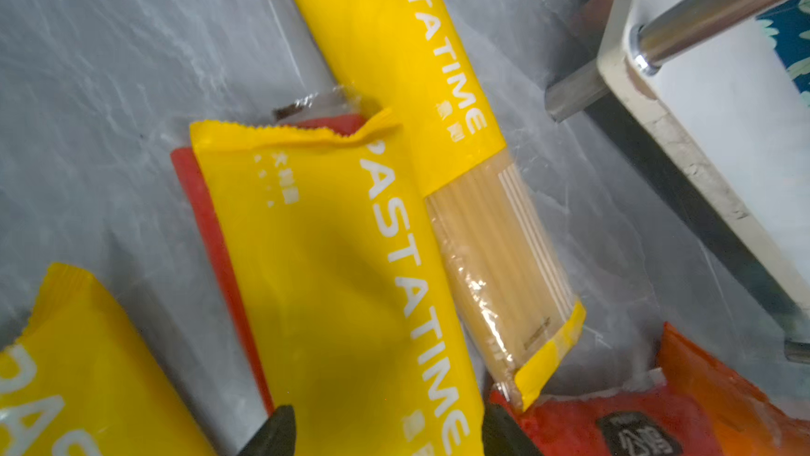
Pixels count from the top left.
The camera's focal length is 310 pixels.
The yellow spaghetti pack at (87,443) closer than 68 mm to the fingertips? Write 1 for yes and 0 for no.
0
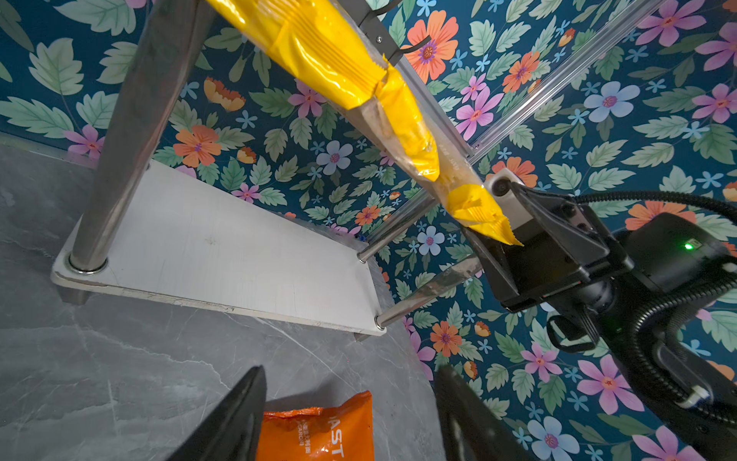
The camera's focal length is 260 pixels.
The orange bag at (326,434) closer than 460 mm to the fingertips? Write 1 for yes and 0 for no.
1
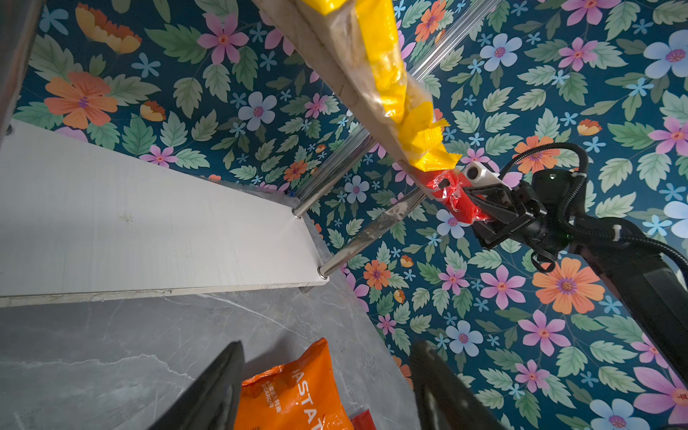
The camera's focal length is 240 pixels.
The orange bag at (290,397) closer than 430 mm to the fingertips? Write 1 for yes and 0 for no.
1
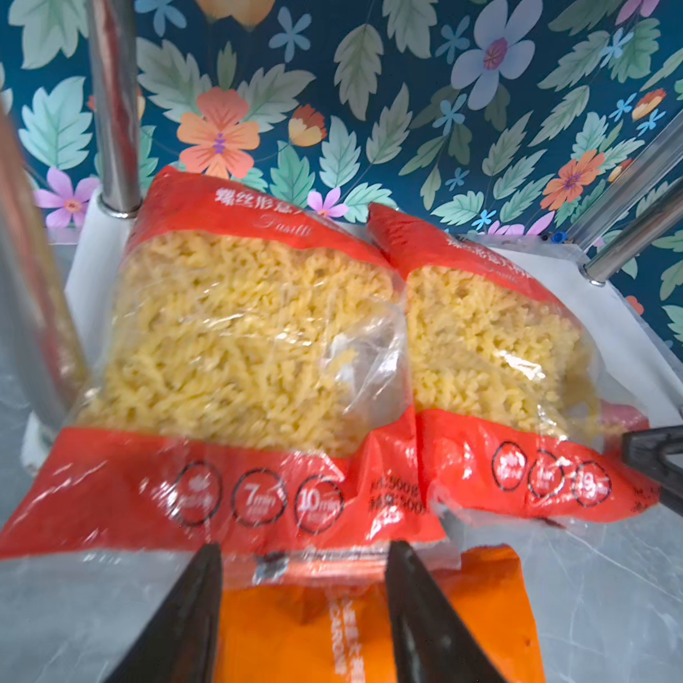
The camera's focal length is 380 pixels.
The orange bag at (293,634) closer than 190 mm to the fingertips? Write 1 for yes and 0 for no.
1
